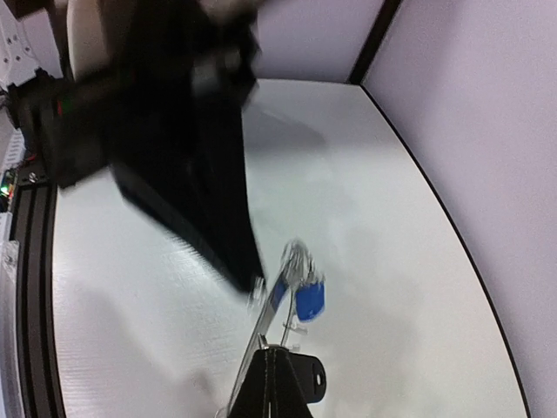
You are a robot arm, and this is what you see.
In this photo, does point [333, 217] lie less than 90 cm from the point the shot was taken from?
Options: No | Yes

Yes

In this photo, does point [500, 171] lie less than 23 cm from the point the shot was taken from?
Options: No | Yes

No

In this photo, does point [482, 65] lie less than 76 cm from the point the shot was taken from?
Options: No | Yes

Yes

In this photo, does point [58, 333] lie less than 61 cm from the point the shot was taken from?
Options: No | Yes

Yes

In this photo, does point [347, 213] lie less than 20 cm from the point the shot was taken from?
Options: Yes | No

No

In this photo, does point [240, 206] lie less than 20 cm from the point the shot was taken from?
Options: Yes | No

Yes

